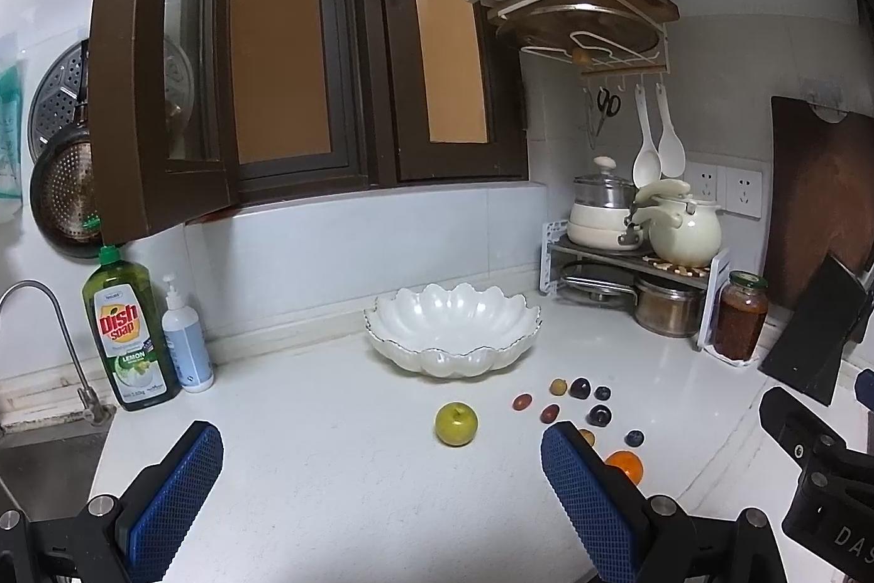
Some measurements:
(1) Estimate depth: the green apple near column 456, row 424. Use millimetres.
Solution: 399 mm
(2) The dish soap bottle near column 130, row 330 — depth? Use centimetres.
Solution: 47.1 cm
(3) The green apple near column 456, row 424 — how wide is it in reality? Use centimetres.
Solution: 4.7 cm
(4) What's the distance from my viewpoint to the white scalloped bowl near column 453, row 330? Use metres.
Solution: 0.689 m
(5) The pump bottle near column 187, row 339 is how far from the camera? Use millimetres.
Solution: 523 mm
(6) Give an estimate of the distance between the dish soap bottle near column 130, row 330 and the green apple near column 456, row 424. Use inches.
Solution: 18.0 in
